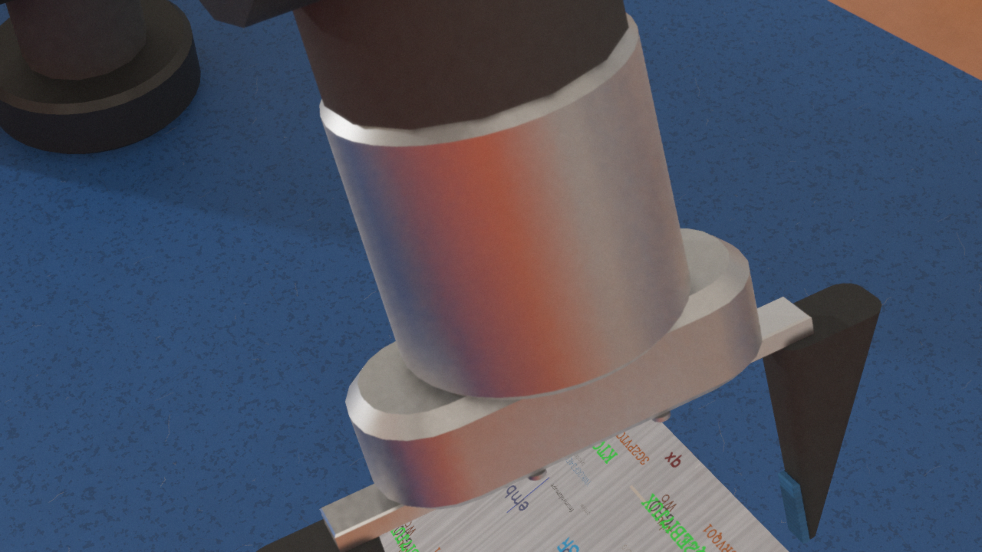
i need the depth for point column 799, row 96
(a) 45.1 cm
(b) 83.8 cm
(b)
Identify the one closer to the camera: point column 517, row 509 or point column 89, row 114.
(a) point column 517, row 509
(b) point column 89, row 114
(a)
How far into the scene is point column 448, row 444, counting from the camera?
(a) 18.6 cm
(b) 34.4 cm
(b)
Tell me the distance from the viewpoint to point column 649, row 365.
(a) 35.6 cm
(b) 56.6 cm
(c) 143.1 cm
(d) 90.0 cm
(a)
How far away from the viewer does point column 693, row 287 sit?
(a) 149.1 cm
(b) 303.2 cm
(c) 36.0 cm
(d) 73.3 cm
(c)
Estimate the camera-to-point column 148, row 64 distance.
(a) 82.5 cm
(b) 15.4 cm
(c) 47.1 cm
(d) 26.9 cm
(a)
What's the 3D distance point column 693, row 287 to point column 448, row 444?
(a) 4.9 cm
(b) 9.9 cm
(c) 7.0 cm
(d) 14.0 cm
(c)
